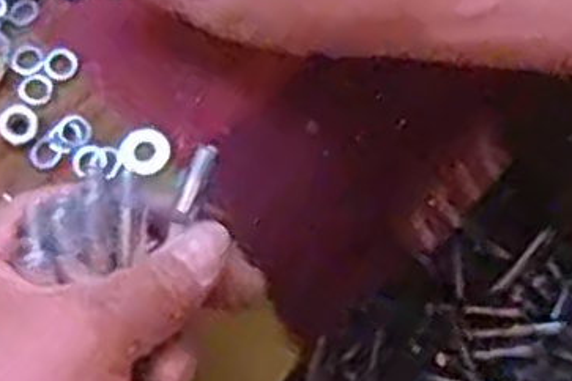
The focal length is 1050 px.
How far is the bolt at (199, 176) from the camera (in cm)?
30.7
